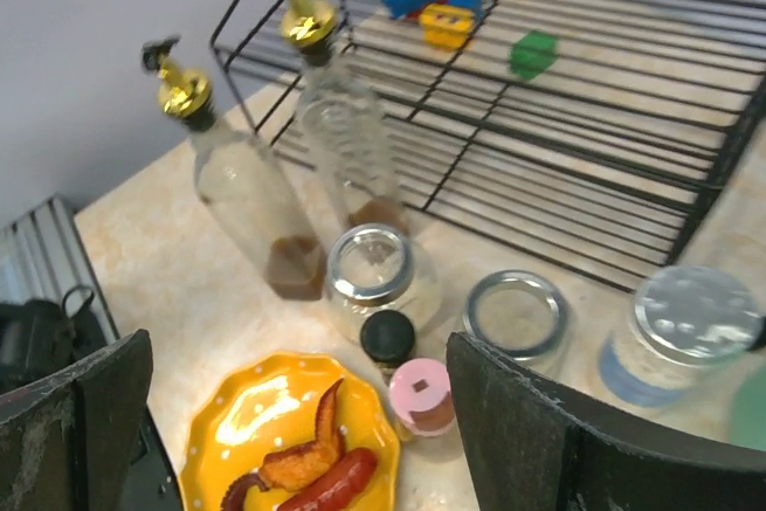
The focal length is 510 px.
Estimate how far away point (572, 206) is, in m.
0.483
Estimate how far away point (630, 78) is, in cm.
53.4
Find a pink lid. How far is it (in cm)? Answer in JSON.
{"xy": [419, 382], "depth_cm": 34.3}
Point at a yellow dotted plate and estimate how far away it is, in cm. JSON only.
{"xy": [254, 419], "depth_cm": 46.8}
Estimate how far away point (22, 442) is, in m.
0.081
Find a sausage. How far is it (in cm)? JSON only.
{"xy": [312, 506], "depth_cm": 39.2}
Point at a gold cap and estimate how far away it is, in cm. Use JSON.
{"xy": [185, 88], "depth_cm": 30.5}
